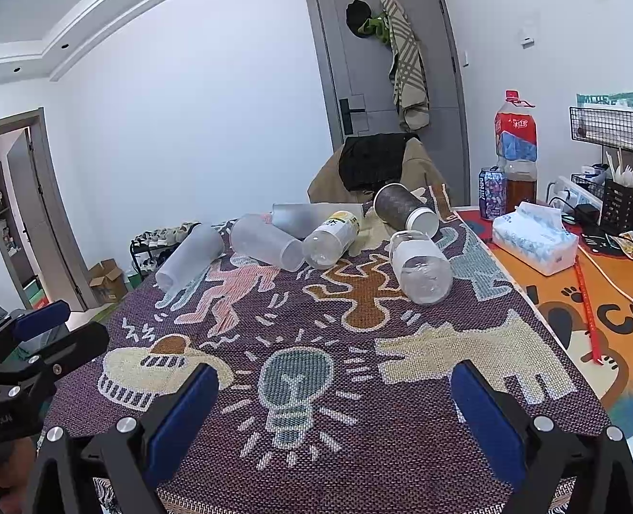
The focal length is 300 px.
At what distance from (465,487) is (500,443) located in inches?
5.65

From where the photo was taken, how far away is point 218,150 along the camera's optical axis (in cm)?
186.5

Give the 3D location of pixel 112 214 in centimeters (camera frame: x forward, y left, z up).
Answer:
(213.3, 180.0, 40.4)

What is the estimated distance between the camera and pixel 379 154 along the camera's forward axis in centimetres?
108.2

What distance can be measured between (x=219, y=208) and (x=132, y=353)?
1.809 meters

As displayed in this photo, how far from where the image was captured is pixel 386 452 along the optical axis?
18.8 centimetres

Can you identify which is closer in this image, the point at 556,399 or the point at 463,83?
the point at 556,399

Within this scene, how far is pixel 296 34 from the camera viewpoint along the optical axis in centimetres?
148.8

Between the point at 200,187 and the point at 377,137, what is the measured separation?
1.391 m

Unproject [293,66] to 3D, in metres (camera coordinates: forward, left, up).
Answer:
(1.592, 0.162, 1.219)

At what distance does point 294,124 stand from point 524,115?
1.521 metres

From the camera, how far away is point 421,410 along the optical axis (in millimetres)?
216

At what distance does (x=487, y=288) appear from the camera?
1.118 ft

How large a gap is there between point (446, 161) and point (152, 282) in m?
1.843

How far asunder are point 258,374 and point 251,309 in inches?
5.26

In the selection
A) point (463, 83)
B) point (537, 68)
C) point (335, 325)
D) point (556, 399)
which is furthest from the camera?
point (463, 83)

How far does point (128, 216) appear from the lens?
2.132 m

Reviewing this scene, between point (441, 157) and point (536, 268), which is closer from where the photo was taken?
point (536, 268)

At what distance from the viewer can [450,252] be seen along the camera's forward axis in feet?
1.501

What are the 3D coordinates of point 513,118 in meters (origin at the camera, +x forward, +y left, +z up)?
(0.478, -0.416, 0.310)

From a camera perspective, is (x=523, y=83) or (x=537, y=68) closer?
(x=537, y=68)

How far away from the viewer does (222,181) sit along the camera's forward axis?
1.961 meters

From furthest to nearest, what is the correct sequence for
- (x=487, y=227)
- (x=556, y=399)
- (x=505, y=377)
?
(x=487, y=227) > (x=505, y=377) > (x=556, y=399)
